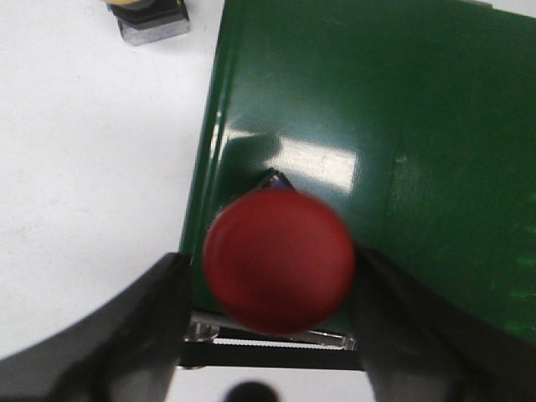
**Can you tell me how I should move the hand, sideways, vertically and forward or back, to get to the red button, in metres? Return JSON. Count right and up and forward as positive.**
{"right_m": 0.003, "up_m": 0.016, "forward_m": -0.005}

